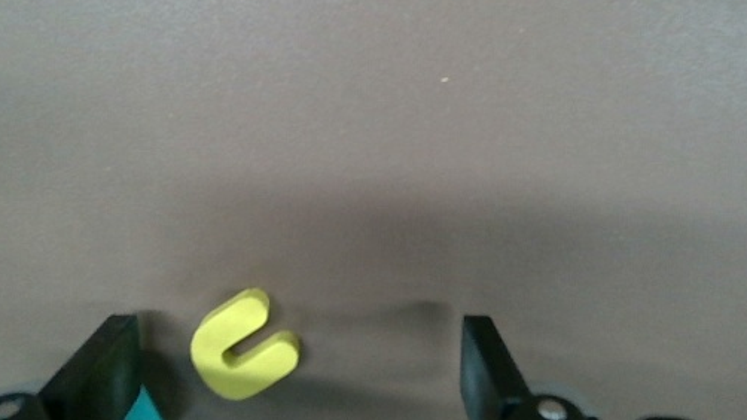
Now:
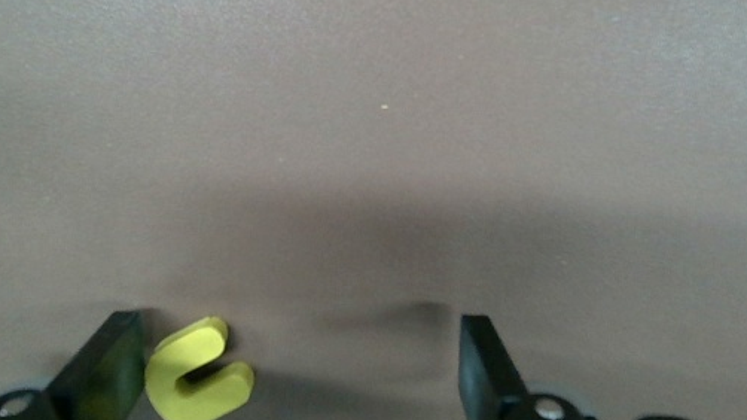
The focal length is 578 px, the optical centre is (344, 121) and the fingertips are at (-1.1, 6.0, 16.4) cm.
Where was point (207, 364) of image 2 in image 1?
[252, 334]
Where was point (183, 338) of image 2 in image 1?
[226, 311]
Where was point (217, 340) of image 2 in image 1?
[260, 310]
